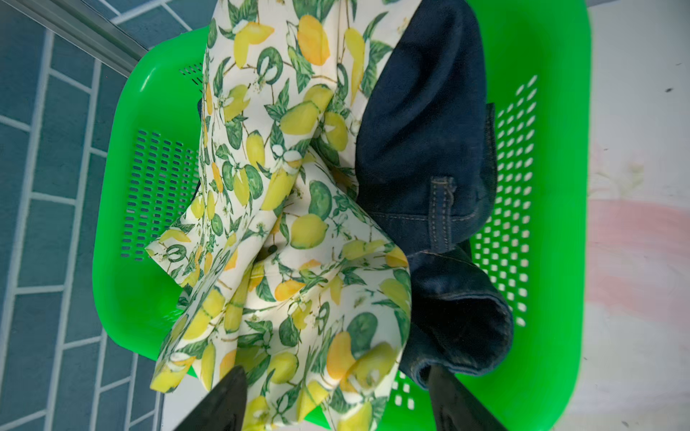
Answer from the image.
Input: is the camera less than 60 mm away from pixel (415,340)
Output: nope
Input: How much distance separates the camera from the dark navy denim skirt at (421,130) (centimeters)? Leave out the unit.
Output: 13.9
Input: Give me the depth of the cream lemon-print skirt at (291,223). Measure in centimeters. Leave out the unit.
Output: 15.9
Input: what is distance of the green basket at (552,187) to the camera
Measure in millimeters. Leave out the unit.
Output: 118
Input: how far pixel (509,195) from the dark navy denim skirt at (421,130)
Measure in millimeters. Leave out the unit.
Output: 63
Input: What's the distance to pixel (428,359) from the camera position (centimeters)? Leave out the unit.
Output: 13.3
